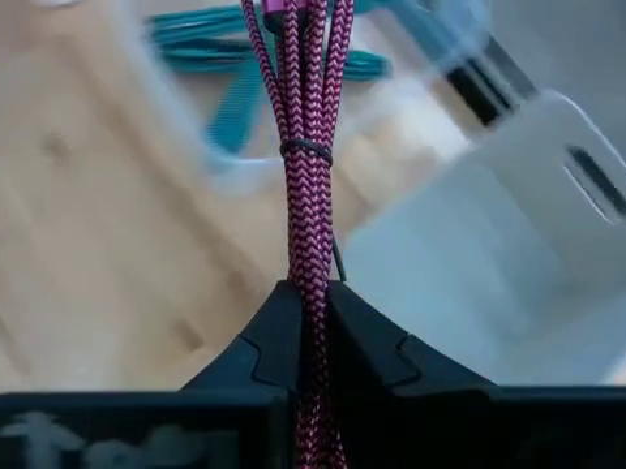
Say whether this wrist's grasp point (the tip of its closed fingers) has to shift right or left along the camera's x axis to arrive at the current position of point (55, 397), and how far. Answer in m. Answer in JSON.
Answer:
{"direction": "left", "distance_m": 0.023}

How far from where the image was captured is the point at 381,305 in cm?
29.0

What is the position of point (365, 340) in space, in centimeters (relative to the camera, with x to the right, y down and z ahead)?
(0.9, 1.9, 7.5)

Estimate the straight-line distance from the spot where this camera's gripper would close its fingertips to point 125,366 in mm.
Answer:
175

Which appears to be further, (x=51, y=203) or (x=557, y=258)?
(x=557, y=258)

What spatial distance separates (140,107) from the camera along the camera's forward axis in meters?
0.271

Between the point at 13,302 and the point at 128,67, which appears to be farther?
the point at 128,67

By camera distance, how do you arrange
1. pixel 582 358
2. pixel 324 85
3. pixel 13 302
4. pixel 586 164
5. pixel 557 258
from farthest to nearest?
pixel 557 258
pixel 586 164
pixel 582 358
pixel 13 302
pixel 324 85

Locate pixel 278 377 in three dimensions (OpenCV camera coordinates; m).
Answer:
(-0.005, 0.021, 0.061)

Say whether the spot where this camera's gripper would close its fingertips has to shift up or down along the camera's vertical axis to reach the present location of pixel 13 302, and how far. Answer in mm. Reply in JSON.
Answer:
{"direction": "down", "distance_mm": 21}

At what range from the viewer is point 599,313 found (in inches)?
11.32

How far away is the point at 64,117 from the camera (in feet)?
0.837

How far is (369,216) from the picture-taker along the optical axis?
0.303 meters

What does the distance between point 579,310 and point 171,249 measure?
27.5 centimetres

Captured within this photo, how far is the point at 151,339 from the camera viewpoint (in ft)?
0.795

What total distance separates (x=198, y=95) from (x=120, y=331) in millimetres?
162

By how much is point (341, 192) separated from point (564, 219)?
6.13 inches

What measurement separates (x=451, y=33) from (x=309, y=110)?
0.283 m

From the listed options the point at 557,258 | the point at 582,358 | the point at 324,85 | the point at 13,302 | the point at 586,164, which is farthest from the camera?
the point at 557,258

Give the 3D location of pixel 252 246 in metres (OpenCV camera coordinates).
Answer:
(-0.040, 0.008, 0.273)

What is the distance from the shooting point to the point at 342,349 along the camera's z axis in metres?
0.084

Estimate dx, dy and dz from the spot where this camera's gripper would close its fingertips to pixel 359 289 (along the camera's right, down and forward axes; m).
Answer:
(0.029, 0.019, 0.177)

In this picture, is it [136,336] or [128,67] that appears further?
[128,67]

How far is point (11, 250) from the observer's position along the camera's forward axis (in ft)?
0.752

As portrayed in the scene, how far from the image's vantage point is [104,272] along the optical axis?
0.794 feet

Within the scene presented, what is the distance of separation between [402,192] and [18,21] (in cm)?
28.5

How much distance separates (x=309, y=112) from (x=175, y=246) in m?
0.180
